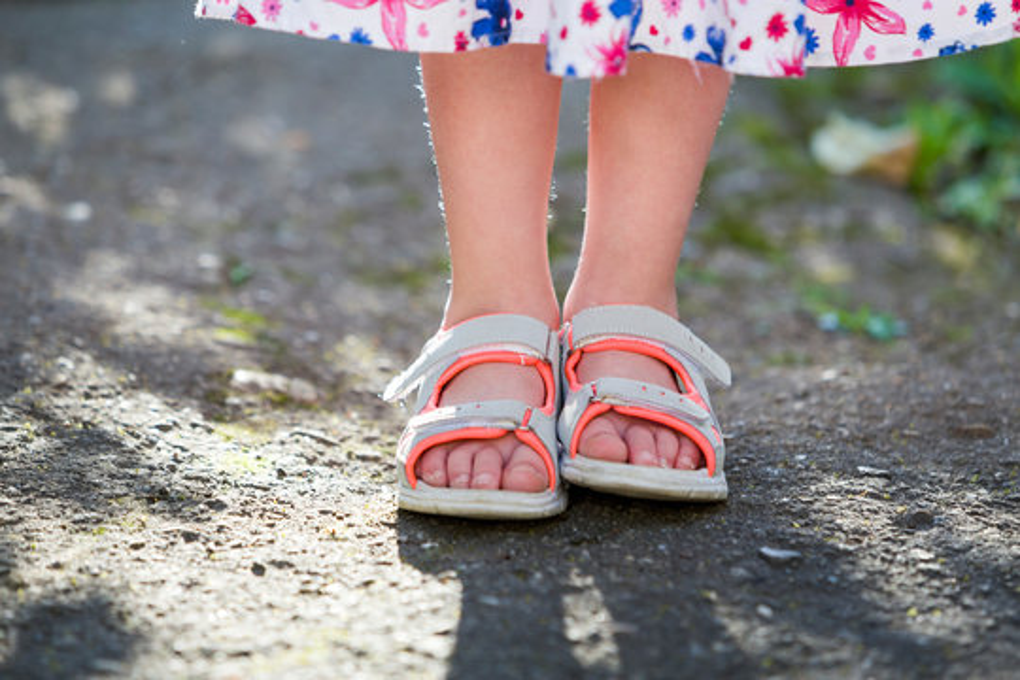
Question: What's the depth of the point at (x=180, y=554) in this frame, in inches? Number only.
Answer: 23.3

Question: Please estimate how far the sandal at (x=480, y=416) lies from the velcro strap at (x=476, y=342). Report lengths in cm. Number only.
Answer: 3.9

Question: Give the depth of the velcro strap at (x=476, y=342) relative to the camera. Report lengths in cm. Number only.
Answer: 65.6

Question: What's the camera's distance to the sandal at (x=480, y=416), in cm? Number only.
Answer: 63.2

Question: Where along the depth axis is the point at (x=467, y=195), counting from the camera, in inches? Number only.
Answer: 25.8

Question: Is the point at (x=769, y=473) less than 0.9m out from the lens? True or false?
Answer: True.

